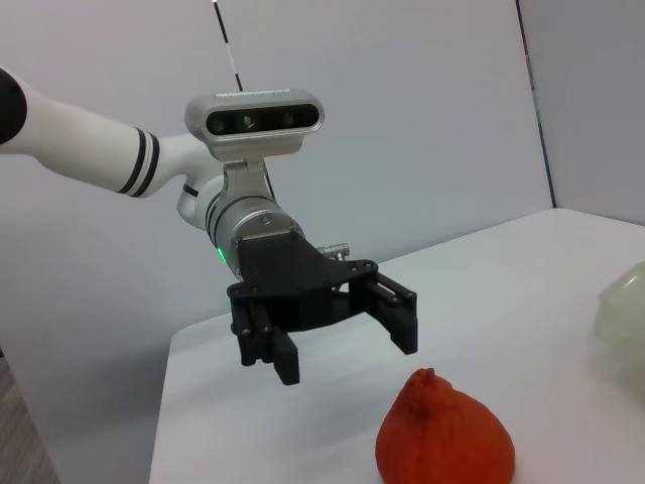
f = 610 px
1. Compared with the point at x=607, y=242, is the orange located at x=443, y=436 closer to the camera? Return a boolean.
True
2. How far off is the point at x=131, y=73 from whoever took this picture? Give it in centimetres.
79.3
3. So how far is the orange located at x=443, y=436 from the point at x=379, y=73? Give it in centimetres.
59.8
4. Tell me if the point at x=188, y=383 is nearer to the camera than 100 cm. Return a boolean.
True
